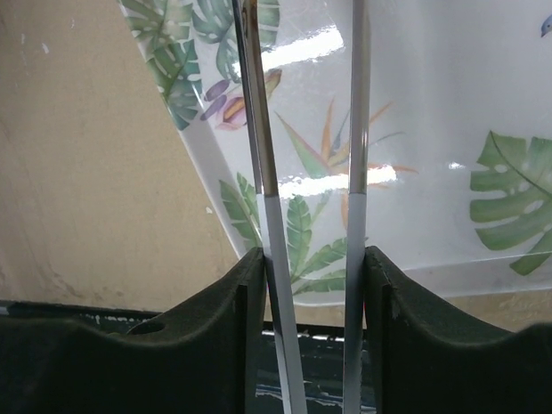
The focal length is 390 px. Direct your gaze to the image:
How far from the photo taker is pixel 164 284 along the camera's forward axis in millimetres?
347

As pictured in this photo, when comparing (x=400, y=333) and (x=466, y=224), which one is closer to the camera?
(x=400, y=333)

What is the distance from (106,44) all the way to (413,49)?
0.20 m

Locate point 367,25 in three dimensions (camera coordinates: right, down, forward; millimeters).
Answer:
(42, -83, 173)

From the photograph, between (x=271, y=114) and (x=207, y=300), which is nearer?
(x=207, y=300)

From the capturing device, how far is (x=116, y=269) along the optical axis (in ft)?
1.22

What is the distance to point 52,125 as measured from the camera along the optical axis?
32.6cm

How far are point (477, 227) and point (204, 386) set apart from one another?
17.6 cm

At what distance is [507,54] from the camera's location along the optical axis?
0.512 feet

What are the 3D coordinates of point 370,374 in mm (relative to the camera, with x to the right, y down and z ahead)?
(66, 117, 261)

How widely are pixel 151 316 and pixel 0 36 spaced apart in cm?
25.6

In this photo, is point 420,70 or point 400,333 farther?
point 420,70

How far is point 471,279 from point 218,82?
0.18m

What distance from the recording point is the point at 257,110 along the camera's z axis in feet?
0.44

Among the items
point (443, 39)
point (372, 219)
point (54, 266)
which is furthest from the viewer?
point (54, 266)

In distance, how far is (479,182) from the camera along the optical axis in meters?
0.18

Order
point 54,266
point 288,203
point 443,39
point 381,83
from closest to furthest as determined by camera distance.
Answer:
point 443,39, point 381,83, point 288,203, point 54,266

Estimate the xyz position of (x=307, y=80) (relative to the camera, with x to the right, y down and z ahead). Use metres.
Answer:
(0.017, -0.067, 0.205)

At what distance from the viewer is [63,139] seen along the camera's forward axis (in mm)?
328

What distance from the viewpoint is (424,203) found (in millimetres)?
201

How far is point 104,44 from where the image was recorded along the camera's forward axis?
0.879 feet

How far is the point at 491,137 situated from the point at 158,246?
0.852 ft

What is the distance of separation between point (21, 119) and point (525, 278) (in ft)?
1.27
